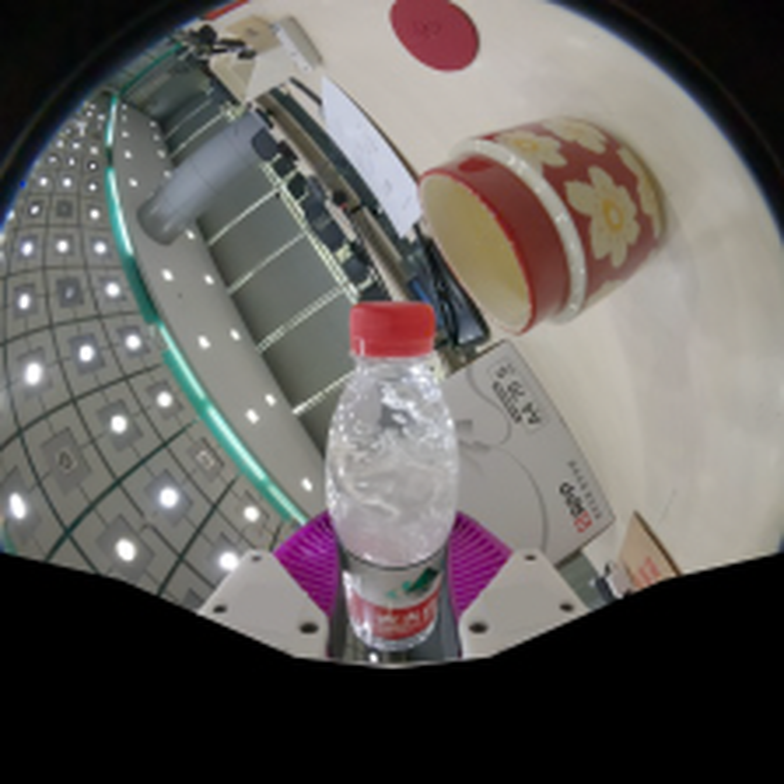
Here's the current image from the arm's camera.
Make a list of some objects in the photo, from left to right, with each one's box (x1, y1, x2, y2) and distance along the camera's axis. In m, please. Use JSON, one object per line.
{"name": "white paper sheet", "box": [322, 77, 420, 238], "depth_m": 0.346}
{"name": "red floral cup", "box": [420, 119, 662, 332], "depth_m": 0.074}
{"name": "white cardboard box", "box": [444, 343, 612, 564], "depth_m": 0.359}

